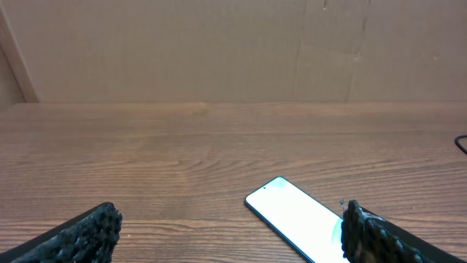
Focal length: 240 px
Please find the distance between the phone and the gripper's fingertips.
22.4 cm

